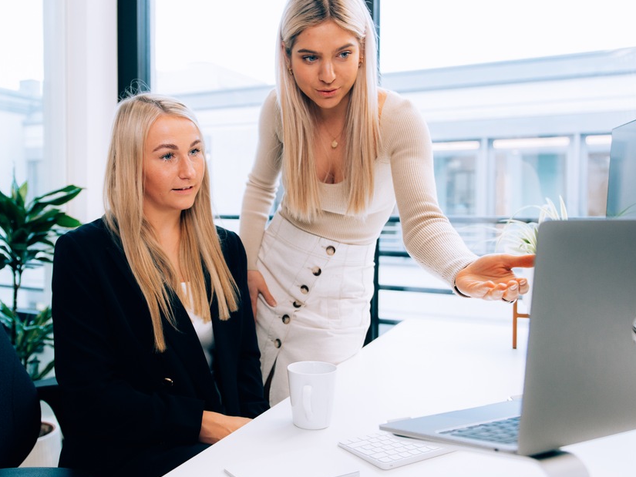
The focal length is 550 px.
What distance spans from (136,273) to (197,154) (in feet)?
1.16

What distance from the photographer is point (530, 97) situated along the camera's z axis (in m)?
2.38

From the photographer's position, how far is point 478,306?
98.6 inches

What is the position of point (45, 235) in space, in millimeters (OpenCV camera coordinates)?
(-1151, -12, 2210)

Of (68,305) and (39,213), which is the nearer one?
(68,305)

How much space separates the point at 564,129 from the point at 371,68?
1.37 m

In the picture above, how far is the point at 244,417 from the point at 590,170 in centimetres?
192

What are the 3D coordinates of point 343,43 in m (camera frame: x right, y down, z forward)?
(0.06, -0.49, 1.36)

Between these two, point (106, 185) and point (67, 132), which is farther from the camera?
point (67, 132)

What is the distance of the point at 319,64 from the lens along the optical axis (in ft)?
4.51

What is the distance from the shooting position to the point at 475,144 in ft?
8.42

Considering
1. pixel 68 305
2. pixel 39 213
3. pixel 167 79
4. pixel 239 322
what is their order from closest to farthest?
pixel 68 305 < pixel 239 322 < pixel 39 213 < pixel 167 79

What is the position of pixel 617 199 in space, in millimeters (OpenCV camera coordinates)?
(627, -83, 1210)

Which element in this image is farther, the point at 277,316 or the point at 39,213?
the point at 39,213

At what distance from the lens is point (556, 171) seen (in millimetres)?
2478

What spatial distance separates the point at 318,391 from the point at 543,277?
0.47m

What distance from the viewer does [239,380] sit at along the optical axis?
135cm

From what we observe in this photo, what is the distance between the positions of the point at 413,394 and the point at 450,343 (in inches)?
17.6

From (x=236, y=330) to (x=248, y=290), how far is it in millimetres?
146

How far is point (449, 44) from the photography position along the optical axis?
225 cm

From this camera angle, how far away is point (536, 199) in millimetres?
2392

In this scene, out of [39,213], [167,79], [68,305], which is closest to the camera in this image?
[68,305]

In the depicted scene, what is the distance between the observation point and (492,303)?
2.33 metres
